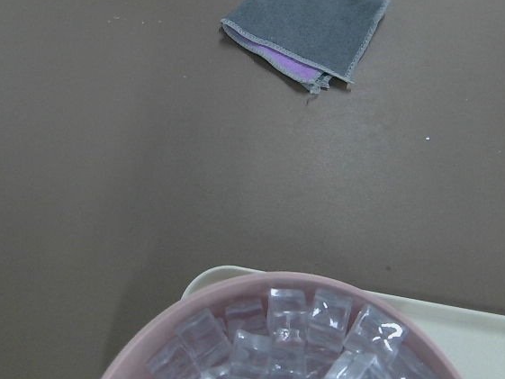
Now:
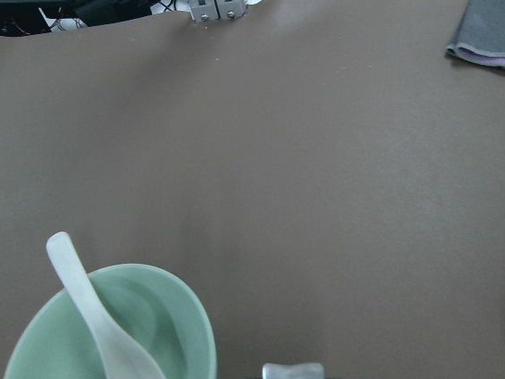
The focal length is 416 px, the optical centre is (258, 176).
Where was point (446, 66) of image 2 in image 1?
[215, 42]
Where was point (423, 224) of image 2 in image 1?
[107, 204]
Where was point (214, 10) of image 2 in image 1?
out of view
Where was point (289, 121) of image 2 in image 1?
[37, 67]
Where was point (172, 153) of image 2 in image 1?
out of view
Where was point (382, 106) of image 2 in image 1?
[132, 72]
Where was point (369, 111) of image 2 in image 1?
[118, 74]
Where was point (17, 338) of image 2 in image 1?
out of view
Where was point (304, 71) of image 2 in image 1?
[77, 14]
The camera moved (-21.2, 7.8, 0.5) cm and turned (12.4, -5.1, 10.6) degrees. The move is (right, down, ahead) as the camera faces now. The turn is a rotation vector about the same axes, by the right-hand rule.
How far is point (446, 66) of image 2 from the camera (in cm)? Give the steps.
Same point in image 1: (215, 42)
Lens distortion: small
With the camera's turn undone = (215, 42) rotated by (-12.4, 5.1, -10.6) degrees = (239, 143)
Disparity in x = 239 − 446 = -207 px
Pixels from centre = 239 − 258 = -19 px
Depth = (focal length × move right − pixels from centre × move ahead) / disparity = (416 × (-21.2) − (-19) × 0.5) / (-207) = (-8819.2 − (-9.5)) / (-207) = -8809.7 / (-207) = 42.6 cm
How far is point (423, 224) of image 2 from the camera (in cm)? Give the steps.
Same point in image 1: (107, 204)
Lens distortion: small
With the camera's turn undone = (107, 204) rotated by (-12.4, 5.1, -10.6) degrees = (158, 320)
Disparity in x = 158 − 423 = -265 px
Pixels from centre = 158 − 258 = -100 px
Depth = (focal length × move right − pixels from centre × move ahead) / disparity = (416 × (-21.2) − (-100) × 0.5) / (-265) = (-8819.2 − (-50)) / (-265) = -8769.2 / (-265) = 33.1 cm
